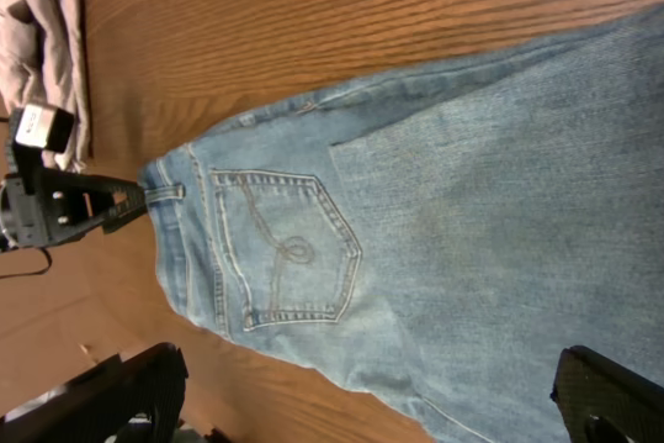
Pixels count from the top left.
| sideways alignment to the denim | right: 4.6 centimeters |
| the denim distance along gripper axis | 13.7 centimeters |
